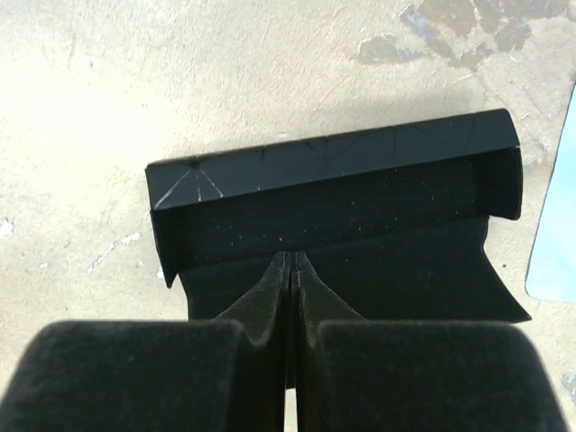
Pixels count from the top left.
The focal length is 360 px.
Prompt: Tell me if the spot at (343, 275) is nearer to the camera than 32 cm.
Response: Yes

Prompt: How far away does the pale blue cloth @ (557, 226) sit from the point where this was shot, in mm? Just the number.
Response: 203

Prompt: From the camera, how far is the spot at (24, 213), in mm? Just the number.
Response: 163

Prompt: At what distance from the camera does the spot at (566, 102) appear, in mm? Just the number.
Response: 191

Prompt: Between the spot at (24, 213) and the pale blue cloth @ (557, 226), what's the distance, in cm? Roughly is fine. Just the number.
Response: 28

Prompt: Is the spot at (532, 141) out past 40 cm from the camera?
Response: No

